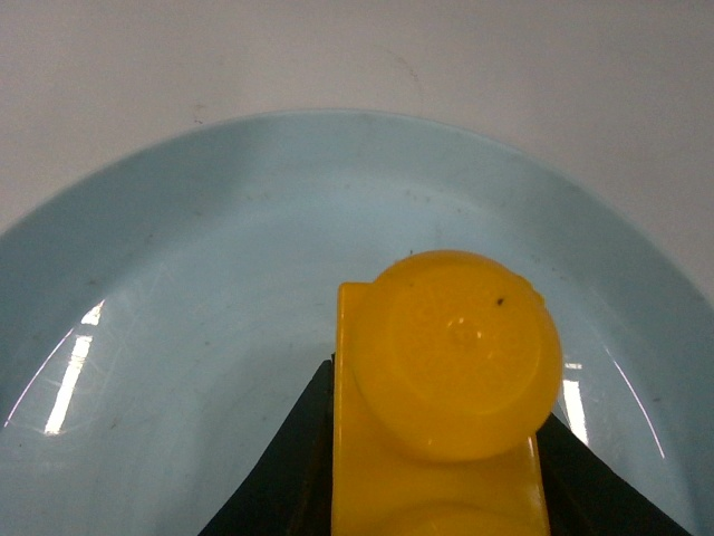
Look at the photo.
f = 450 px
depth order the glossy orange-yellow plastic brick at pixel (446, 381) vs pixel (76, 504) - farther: pixel (76, 504)
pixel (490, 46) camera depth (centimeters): 17
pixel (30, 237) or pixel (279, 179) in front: pixel (30, 237)
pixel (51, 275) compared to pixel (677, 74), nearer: pixel (51, 275)
